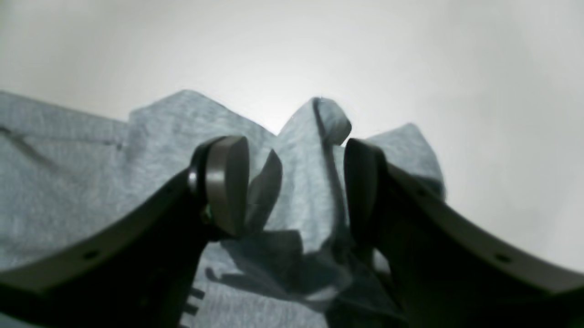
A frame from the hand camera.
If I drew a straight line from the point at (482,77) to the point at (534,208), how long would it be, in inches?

4 in

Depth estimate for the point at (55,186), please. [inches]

7 in

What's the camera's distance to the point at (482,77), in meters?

0.16 m

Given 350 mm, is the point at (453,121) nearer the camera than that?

yes

